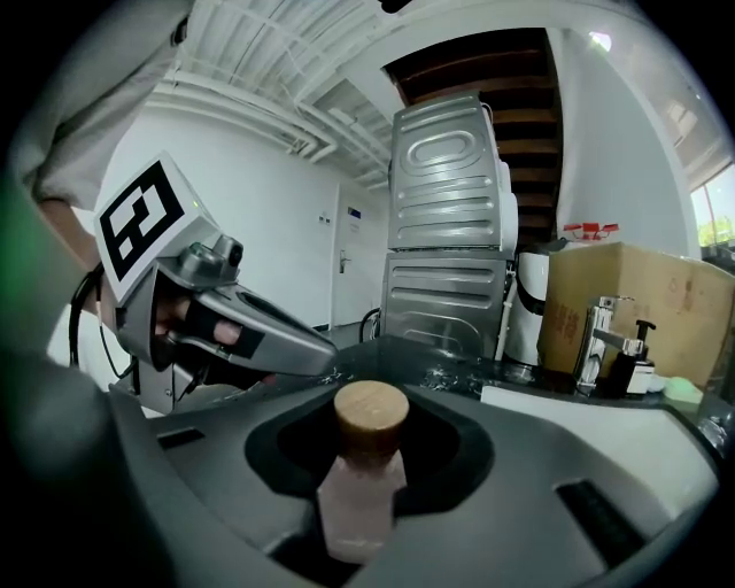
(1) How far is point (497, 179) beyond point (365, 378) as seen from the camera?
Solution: 22.6 cm.
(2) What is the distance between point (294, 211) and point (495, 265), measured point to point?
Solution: They're about 201.7 cm apart.
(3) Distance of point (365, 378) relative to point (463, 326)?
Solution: Roughly 49.4 cm in a straight line.
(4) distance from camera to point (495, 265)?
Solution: 52.3 cm from the camera.
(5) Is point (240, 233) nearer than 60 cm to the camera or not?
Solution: Nope.
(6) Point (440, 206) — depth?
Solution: 62.0 cm or so.
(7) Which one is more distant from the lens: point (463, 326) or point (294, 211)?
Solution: That's point (294, 211).
